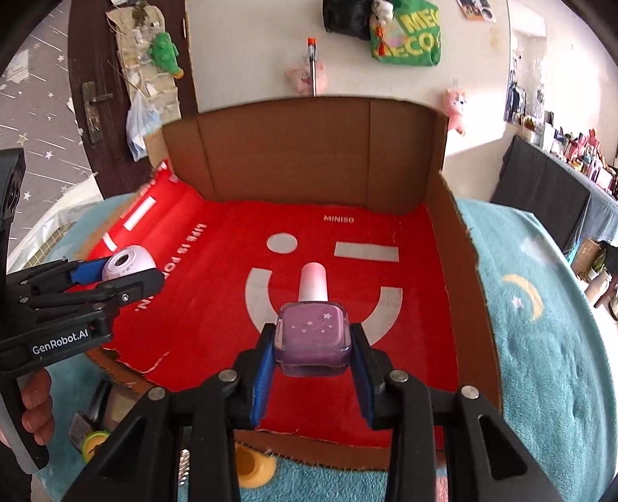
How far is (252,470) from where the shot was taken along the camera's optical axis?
0.092 m

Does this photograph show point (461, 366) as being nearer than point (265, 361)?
No

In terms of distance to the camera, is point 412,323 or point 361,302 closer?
point 412,323

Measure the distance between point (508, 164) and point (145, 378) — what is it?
1674mm

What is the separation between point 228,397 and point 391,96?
133.3 centimetres

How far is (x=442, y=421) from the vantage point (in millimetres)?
56

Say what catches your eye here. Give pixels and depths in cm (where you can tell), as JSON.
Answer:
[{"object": "red printed liner", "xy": [216, 310], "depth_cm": 19.5}, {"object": "pale pink cap", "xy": [313, 281], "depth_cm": 13.2}, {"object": "purple nail polish bottle", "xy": [311, 338], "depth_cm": 10.2}, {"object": "tall back wall", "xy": [303, 152], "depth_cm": 26.6}, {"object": "teal rug", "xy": [550, 330]}, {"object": "small green roll", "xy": [92, 441]}]

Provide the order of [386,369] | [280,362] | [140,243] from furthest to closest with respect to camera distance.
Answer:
[140,243] → [280,362] → [386,369]

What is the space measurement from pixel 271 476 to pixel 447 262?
7.71 inches

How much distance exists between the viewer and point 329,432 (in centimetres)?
11.8

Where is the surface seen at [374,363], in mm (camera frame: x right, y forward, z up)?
(24, 81, -41)

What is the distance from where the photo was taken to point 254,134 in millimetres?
262

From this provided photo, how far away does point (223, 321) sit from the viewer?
18.7cm

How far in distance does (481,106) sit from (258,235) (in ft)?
4.567

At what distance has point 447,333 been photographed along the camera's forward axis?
14.2 centimetres

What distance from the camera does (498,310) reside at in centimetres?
17.5

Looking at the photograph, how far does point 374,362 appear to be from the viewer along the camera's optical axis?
81mm

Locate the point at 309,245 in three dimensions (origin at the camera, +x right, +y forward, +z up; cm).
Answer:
(0.0, 25.5, 0.6)
